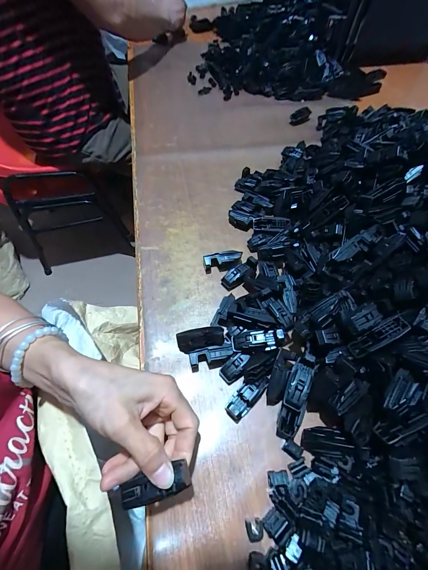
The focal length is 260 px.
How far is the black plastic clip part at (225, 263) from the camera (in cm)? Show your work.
Edges: (203, 264), (241, 258)
Actual size ≈ 5.2 cm
Size in the image = √((241 − 203)² + (264 − 258)²) = 38 px
Distance = focal length × actual size ÷ size in the image = 260 × 5.2 ÷ 38 = 35.6 cm
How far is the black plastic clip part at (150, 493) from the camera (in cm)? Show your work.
Edges: (121, 498), (189, 472)
Actual size ≈ 5.4 cm
Size in the image = √((189 − 121)² + (498 − 472)²) = 73 px
Distance = focal length × actual size ÷ size in the image = 260 × 5.4 ÷ 73 = 19.2 cm
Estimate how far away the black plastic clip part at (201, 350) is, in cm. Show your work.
Edges: (180, 351), (227, 338)
Actual size ≈ 5.3 cm
Size in the image = √((227 − 180)² + (351 − 338)²) = 49 px
Distance = focal length × actual size ÷ size in the image = 260 × 5.3 ÷ 49 = 28.1 cm
